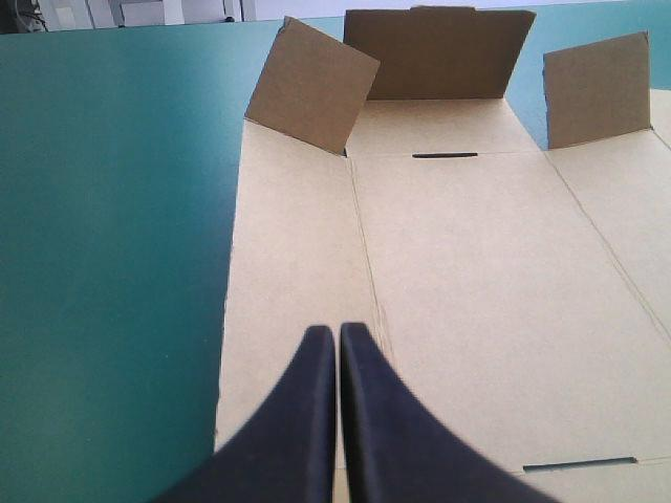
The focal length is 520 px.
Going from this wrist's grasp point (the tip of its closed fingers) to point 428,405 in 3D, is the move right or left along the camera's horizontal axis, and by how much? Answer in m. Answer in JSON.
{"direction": "right", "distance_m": 0.052}

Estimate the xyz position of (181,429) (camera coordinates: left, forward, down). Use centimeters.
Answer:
(8.0, 28.0, 10.9)

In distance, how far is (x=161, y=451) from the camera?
27.0 cm

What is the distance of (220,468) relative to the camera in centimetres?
6.6

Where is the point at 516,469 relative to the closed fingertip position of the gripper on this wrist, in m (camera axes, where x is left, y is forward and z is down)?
(-0.092, 0.145, 0.092)

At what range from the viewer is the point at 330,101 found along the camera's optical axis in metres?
0.439

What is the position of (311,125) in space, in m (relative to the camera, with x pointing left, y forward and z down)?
(0.017, 0.449, -0.087)

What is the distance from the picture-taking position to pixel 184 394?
295 mm

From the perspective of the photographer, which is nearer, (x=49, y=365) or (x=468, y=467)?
(x=468, y=467)

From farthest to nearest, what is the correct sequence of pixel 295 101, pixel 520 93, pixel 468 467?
pixel 520 93
pixel 295 101
pixel 468 467

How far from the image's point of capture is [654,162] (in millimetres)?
481

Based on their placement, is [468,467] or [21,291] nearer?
[468,467]

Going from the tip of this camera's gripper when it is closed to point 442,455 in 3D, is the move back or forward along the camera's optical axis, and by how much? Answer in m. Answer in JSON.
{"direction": "back", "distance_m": 0.053}

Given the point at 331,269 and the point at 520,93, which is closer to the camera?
the point at 331,269

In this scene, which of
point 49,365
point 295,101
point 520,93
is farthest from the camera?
point 520,93

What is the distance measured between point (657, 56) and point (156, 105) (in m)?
0.621

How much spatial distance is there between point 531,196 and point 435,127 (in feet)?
0.421

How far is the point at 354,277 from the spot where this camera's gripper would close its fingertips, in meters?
0.238

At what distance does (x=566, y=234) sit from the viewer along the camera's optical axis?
1.322 feet

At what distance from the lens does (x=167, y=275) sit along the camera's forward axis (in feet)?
1.193

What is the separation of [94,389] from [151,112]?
323mm

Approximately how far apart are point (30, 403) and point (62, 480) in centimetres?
5.3

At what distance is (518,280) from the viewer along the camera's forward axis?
0.365m

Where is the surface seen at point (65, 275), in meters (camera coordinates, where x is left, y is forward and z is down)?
(0.185, 0.363, 0.034)

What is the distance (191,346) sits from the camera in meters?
0.319

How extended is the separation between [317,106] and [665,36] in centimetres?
57.9

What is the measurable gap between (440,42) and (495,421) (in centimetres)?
35.9
